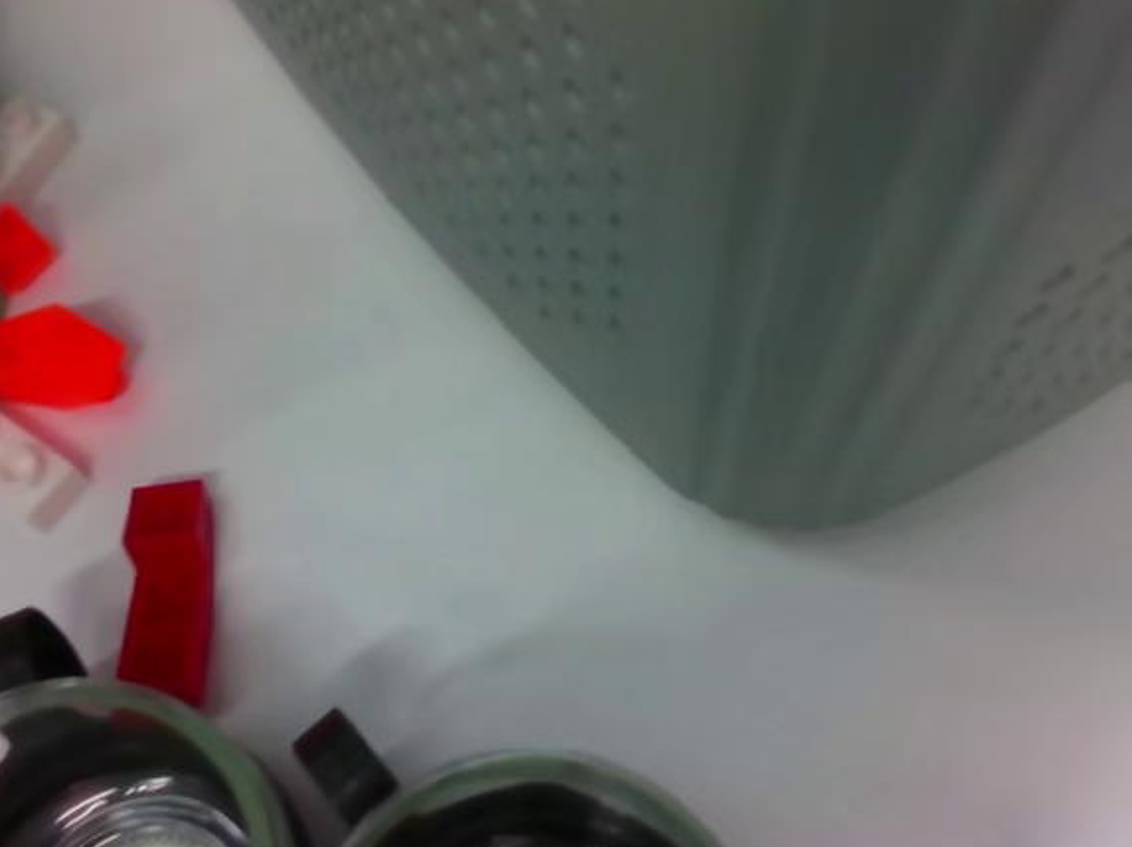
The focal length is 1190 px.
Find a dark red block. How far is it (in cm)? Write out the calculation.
Position in the image: (168, 587)
Opposite edges: (132, 590), (213, 593)
Apparent size = sqrt((213 - 132)**2 + (593 - 590)**2) = 81 px
Physical size ~ 1.7 cm
Depth = focal length * physical size / apparent size = 1190 * 1.7 / 81 = 25.0 cm
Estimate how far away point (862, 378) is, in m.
0.179
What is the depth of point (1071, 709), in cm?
23.7
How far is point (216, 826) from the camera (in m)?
0.231
